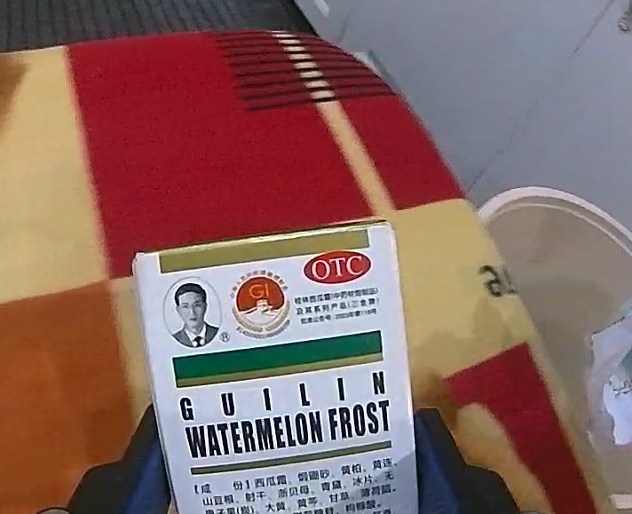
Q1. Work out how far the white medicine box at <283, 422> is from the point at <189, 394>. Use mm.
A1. about 19 mm

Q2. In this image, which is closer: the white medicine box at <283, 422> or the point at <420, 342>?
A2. the white medicine box at <283, 422>

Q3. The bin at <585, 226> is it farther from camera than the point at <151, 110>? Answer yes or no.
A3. yes

